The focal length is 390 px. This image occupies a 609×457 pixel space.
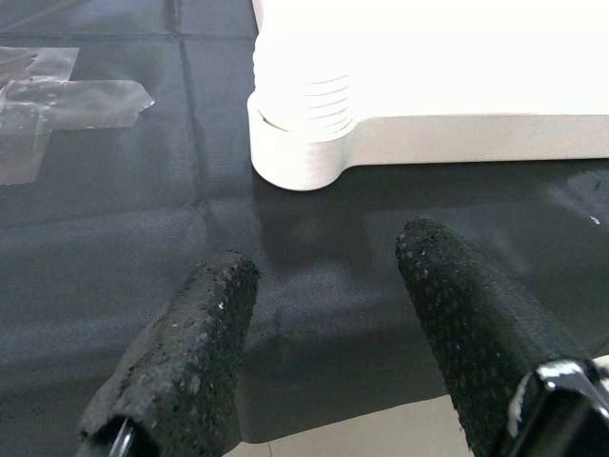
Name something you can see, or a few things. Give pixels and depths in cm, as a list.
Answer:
- socket (303, 153): 20.2 cm

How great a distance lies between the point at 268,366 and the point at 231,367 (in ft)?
0.365

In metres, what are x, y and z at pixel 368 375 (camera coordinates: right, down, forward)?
(0.032, 0.079, 0.208)

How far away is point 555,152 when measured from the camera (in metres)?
0.270

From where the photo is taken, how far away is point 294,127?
19.4 centimetres

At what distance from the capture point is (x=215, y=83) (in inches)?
11.52

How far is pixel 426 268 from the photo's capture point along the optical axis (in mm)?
87

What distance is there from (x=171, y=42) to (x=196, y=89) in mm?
77

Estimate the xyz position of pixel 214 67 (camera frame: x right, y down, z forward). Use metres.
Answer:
(-0.075, -0.129, 0.308)

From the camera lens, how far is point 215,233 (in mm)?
200

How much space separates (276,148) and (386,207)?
73mm

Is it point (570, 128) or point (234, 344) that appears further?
point (570, 128)

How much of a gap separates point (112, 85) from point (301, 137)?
0.168 meters

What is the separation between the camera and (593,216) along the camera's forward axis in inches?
9.44

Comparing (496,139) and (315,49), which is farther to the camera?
(496,139)

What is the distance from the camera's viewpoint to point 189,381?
61 millimetres

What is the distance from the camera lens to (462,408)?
0.072m

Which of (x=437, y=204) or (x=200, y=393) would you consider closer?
(x=200, y=393)
